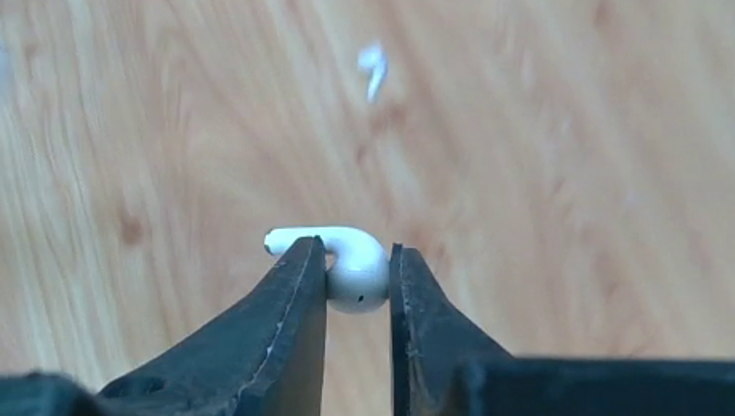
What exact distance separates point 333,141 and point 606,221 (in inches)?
7.05

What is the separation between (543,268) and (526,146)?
8.0 cm

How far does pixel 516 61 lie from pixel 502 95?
29 mm

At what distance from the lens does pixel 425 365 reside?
0.268ft

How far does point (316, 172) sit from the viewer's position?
0.416 metres

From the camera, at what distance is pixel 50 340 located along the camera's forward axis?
366 mm

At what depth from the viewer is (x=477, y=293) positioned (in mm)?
406

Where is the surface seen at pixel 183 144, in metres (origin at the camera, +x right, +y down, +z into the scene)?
(-0.109, -0.038, 0.410)

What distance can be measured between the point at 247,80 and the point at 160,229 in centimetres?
10.7

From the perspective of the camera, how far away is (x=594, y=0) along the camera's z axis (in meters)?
0.486

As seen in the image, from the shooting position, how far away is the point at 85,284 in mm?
377

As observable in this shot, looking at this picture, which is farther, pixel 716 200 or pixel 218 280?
pixel 716 200

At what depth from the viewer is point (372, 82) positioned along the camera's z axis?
0.440 meters

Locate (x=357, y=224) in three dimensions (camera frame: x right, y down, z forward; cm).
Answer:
(-0.5, 1.0, 40.9)

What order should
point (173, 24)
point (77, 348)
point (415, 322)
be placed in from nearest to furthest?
1. point (415, 322)
2. point (77, 348)
3. point (173, 24)

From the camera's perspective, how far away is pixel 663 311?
41.9 cm

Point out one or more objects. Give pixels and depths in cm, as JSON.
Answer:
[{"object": "white earbud", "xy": [357, 269], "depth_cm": 14.2}]

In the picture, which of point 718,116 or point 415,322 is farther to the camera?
point 718,116
